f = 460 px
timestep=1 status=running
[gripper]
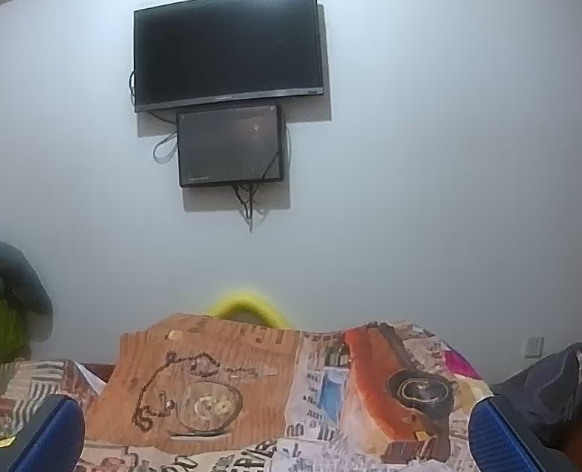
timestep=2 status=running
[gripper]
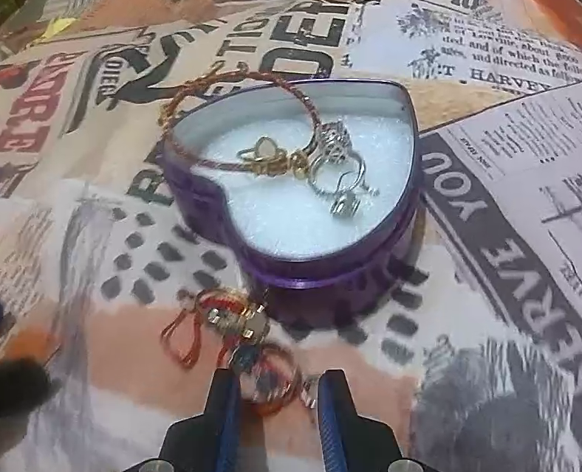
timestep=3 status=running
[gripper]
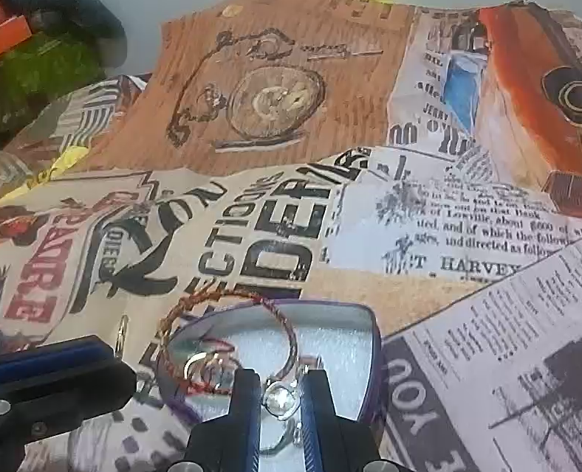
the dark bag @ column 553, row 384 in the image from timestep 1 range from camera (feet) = 5
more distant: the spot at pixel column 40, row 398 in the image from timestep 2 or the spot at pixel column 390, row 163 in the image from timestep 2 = spot at pixel column 390, row 163 in the image from timestep 2
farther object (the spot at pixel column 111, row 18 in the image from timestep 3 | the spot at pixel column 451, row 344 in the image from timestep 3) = spot at pixel column 111, row 18 in the image from timestep 3
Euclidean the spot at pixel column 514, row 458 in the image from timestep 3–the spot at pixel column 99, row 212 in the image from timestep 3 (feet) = 1
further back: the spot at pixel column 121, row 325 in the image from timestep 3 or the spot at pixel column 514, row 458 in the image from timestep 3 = spot at pixel column 121, row 325 in the image from timestep 3
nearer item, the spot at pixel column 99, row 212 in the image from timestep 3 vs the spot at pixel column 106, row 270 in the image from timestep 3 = spot at pixel column 106, row 270 in the image from timestep 3
